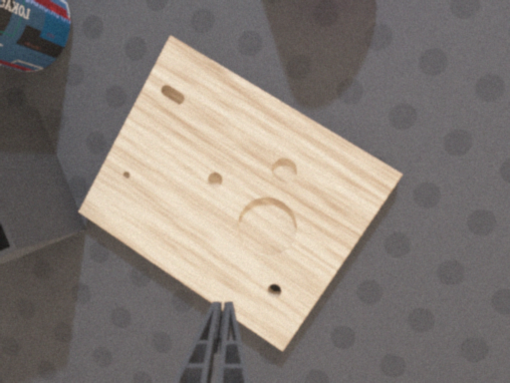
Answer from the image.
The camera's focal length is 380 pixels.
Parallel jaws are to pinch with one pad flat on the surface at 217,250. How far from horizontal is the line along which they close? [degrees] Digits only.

90

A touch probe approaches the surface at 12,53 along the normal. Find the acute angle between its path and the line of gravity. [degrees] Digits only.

90

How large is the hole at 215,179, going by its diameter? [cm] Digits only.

1.1

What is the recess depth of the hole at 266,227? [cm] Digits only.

0.4

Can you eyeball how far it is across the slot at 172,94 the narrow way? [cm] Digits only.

0.9

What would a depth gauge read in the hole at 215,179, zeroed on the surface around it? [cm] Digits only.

0.5

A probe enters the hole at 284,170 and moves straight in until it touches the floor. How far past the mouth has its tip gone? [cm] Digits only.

0.3

